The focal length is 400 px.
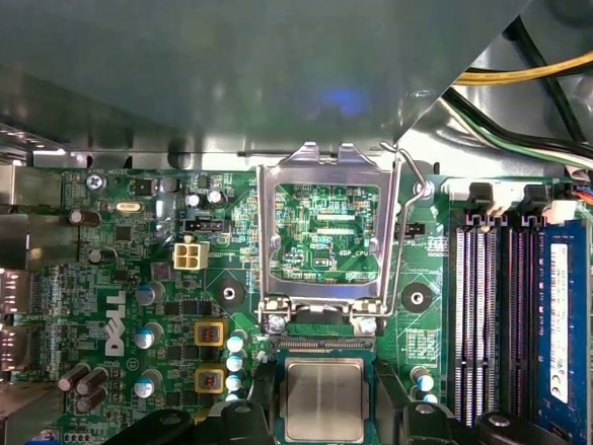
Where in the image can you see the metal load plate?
[271,228]

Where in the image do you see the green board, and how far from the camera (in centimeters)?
(129,258), 16.3 centimeters

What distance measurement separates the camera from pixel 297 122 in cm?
12.1

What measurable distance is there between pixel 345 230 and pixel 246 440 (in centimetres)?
8.8

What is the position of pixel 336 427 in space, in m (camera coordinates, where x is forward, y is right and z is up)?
(0.152, 0.015, -0.078)

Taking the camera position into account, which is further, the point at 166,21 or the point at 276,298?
the point at 276,298

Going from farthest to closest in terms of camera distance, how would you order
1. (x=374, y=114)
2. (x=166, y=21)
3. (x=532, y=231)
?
(x=532, y=231), (x=374, y=114), (x=166, y=21)

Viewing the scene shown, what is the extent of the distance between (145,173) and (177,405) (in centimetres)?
9.5

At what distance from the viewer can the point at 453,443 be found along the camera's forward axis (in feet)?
0.30

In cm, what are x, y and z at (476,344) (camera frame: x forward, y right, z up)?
(15.3, 7.0, -4.7)

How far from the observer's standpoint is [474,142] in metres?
0.17

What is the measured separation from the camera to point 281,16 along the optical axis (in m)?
0.06

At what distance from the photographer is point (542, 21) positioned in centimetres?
17.0

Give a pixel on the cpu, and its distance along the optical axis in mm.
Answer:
(322, 400), 152 mm

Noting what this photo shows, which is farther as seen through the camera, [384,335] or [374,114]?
[384,335]

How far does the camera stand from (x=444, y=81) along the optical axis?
8.4 cm

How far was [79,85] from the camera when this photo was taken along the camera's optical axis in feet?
0.31

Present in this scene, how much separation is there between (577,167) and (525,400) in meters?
0.09

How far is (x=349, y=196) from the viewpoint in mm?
161

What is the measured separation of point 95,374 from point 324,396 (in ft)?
0.30
